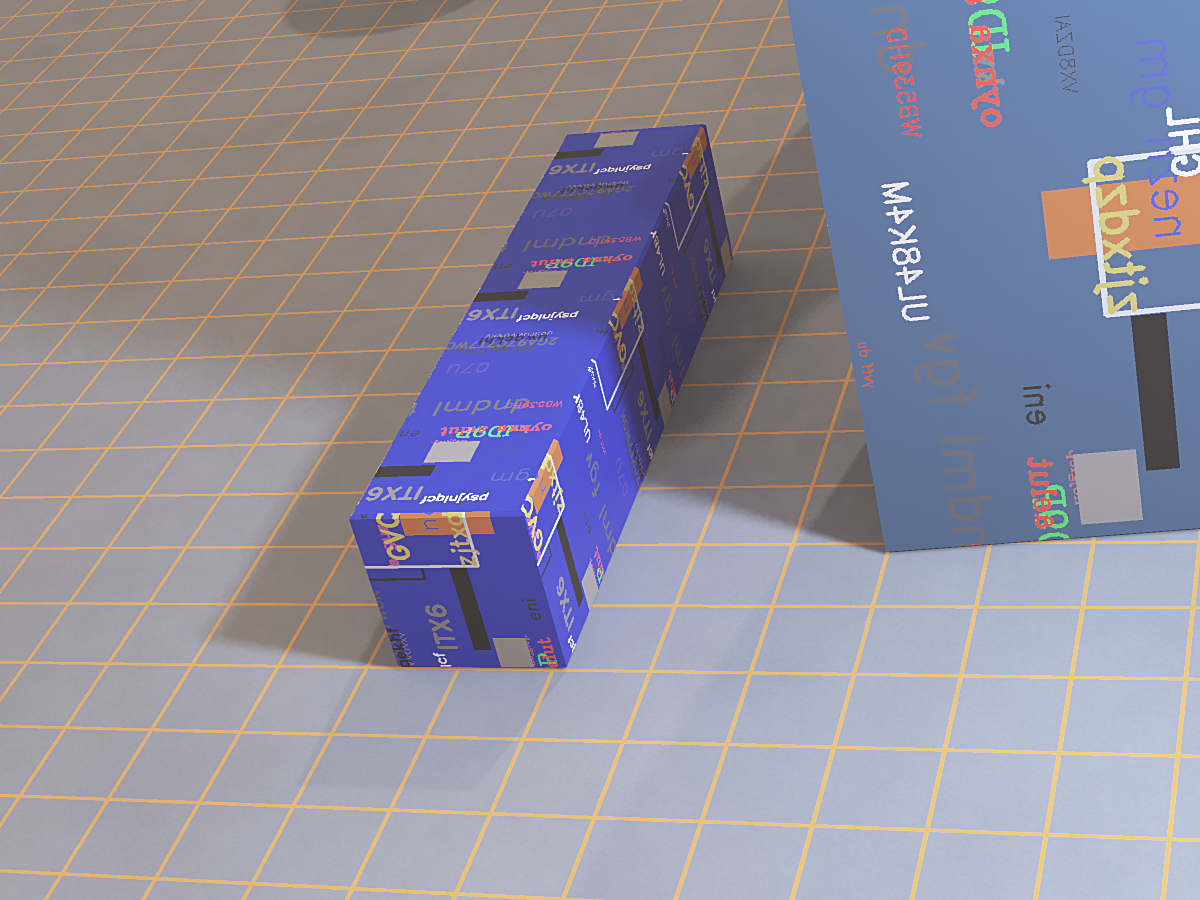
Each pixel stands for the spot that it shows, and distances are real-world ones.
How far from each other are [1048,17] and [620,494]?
0.518ft

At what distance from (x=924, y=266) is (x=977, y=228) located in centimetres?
1.3

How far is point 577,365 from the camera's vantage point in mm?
507

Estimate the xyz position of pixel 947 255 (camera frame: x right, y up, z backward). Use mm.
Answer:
(69, 39, -450)

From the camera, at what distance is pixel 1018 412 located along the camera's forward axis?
0.468m

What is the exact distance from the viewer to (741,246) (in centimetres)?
62.4

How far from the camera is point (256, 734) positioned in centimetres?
49.0

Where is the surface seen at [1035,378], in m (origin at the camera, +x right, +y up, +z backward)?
(0.089, 0.015, -0.463)

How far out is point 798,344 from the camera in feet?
1.887

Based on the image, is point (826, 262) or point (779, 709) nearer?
point (779, 709)

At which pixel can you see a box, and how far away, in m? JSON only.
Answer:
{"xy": [547, 406], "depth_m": 0.495}

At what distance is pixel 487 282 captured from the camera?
548 millimetres

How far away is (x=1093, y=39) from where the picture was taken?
1.376 feet

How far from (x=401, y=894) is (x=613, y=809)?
0.044 metres

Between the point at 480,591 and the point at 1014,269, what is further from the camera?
the point at 480,591

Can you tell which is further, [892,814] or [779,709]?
[779,709]

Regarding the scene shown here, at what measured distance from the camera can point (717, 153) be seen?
26.56 inches

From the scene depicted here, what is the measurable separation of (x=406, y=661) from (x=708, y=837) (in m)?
0.093
